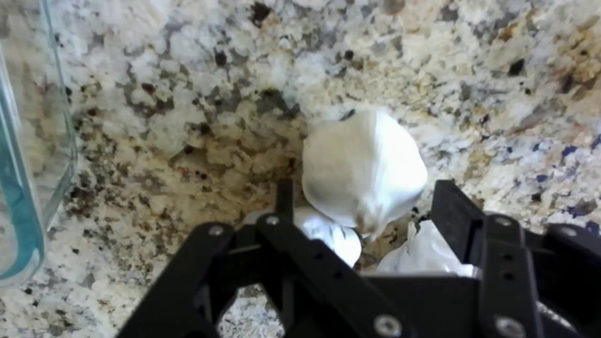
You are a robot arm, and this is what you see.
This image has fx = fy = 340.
1. Estimate the camera's range to the fully visible garlic bulb at (364, 164). Reply in plain English.
The depth at the fully visible garlic bulb at (364, 164) is 6 inches.
2. Distance of the surface at (95, 133) relative to the fully visible garlic bulb at (364, 164)? Reply in plain English.
The distance separating the fully visible garlic bulb at (364, 164) and the surface at (95, 133) is roughly 6 inches.
3. Where along the depth axis is the surface at (323, 123), counting from the camera? Reply in plain English.
Along the camera's viewing axis, the surface at (323, 123) is 7 inches out.
